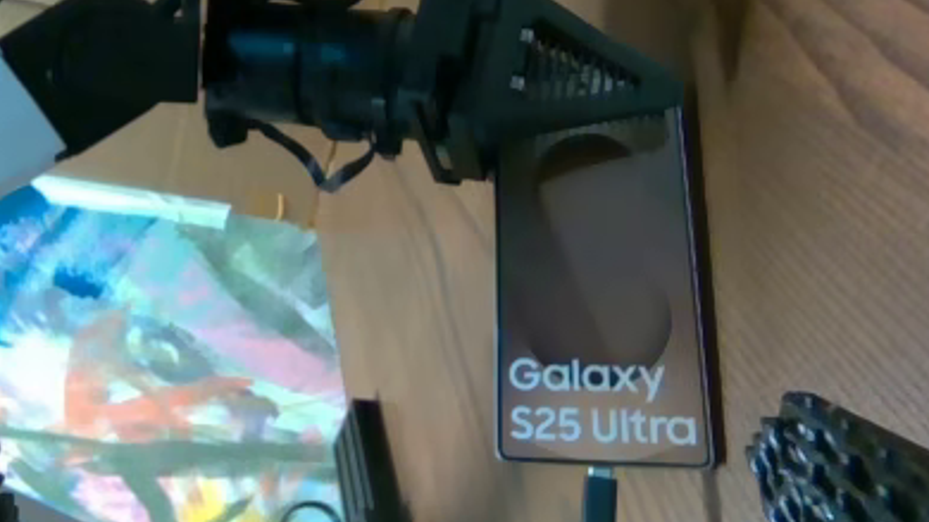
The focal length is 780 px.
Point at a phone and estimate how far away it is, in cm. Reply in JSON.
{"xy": [606, 344], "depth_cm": 29.8}
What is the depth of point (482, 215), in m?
0.500
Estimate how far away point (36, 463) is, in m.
1.173
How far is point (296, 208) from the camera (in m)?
0.969
